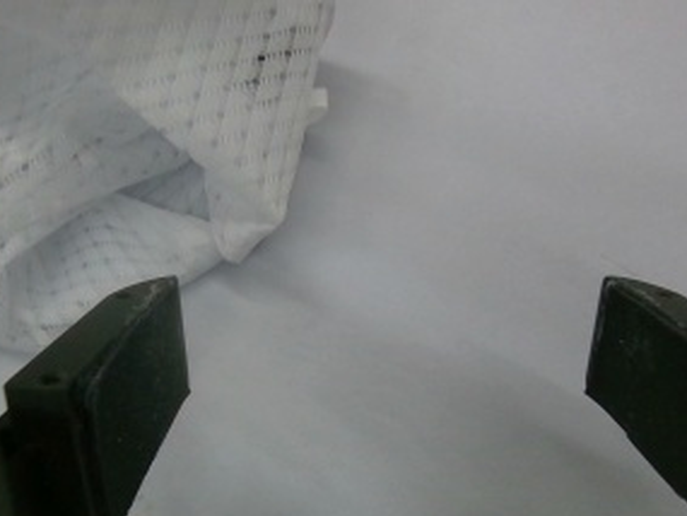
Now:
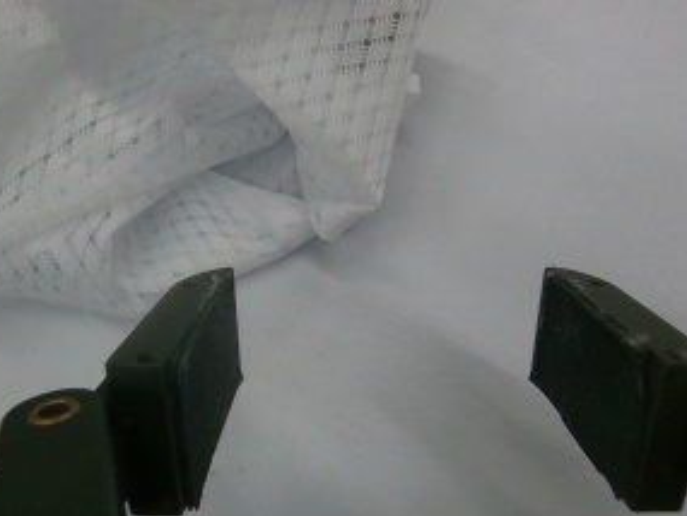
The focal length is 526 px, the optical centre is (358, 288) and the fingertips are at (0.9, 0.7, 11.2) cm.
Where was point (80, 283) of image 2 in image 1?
out of view
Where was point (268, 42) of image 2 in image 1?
[152, 61]
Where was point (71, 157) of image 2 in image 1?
out of view
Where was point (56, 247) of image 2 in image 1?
out of view
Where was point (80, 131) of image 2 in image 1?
out of view
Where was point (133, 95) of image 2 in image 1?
[25, 119]
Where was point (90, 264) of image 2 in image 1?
out of view
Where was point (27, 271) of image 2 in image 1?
out of view
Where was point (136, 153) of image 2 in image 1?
[27, 179]
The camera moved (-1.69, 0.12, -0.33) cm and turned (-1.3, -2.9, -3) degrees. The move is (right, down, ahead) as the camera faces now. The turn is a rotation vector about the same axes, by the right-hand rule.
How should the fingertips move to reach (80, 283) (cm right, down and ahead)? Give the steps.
In image 1: out of view, so can't triangulate
Depth by eye ~ 14.7 cm
Right of the camera = (x - centre x) * depth / focal length = (80 - 358) * 14.7 / 526 = -7.8 cm
Down from the camera = (y - centre y) * depth / focal length = (283 - 288) * 14.7 / 526 = -0.1 cm
Offset = (right, down, depth) - fingertips = (-7.8, -0.1, 14.7) - (0.9, 0.7, 11.2) = (-8.7, -0.8, 3.5) cm
Between the fingers? no
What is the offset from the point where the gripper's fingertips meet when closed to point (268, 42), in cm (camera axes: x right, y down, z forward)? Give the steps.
In image 1: (152, 61)
Lens distortion: small
Corrected for the turn = (152, 61) rotated by (1.3, 2.9, 3) degrees = (192, 41)
Disparity in x = 192 - 268 = -76 px
Pixels from centre = 192 - 358 = -166 px
Depth = (focal length * move right - pixels from centre * move ahead) / disparity = (526 * (-1.69) - (-166) * (-0.33)) / (-76) = (-888.94 - 54.78) / (-76) = -943.72 / (-76) = 12.4 cm
Right of the camera = (x - centre x) * depth / focal length = (268 - 358) * 12.4 / 526 = -2.1 cm
Down from the camera = (y - centre y) * depth / focal length = (42 - 288) * 12.4 / 526 = -5.8 cm
Offset = (right, down, depth) - fingertips = (-2.1, -5.8, 12.4) - (0.9, 0.7, 11.2) = (-3.0, -6.5, 1.2) cm
Between the fingers? no
